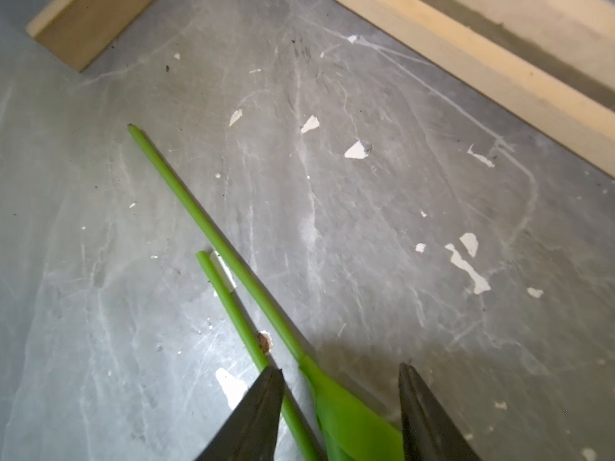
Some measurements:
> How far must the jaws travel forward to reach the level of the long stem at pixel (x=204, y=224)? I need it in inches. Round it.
2 inches
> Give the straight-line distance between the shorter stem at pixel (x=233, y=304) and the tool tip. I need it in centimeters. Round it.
6 centimeters
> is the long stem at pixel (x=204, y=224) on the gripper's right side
No
